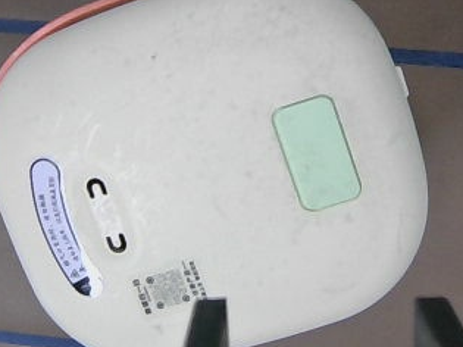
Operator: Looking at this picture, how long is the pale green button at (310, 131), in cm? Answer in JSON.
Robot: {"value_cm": 4.5}
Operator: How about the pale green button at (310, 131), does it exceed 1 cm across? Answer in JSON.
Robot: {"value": true}
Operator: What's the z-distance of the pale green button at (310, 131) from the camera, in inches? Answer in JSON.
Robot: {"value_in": 10.7}
